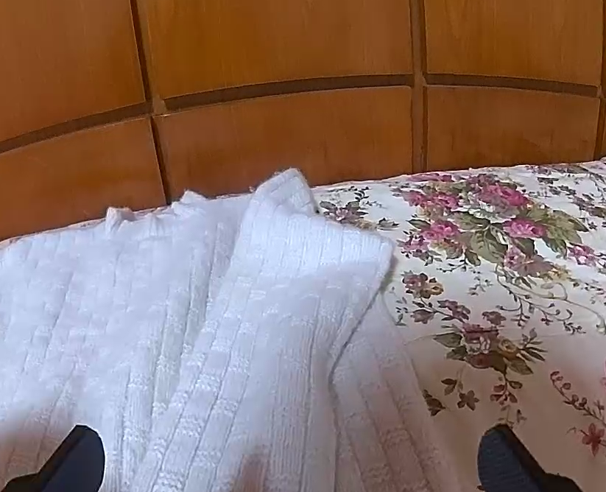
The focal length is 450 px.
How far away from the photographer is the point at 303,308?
1.037ft

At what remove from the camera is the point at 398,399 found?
0.815 feet

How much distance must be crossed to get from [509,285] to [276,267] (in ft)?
0.693

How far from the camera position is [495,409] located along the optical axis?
0.248m

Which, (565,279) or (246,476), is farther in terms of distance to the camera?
(565,279)

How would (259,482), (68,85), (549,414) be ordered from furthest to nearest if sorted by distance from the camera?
(68,85)
(549,414)
(259,482)

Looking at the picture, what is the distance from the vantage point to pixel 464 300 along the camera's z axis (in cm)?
36.2

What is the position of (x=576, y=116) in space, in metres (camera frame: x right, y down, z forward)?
(0.497, -0.253, 0.697)

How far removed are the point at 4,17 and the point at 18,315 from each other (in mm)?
456

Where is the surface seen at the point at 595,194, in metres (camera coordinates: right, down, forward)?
(0.427, -0.089, 0.562)

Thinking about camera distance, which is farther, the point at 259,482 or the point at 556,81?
the point at 556,81

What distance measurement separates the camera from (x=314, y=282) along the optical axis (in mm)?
342

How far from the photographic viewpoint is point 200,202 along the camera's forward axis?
0.525m

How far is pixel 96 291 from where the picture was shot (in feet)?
1.294

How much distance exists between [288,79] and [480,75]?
0.304 meters

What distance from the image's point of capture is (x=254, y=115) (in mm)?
636

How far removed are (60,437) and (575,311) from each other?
401mm

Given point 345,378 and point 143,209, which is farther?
point 143,209

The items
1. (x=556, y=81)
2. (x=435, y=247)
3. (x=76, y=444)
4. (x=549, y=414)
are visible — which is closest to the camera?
(x=76, y=444)

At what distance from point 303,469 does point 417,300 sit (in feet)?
0.666

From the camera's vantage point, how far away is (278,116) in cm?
64.2

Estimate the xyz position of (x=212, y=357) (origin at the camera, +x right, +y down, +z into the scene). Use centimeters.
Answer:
(-5.8, 7.0, 27.8)

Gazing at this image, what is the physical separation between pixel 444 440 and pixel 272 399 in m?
0.097
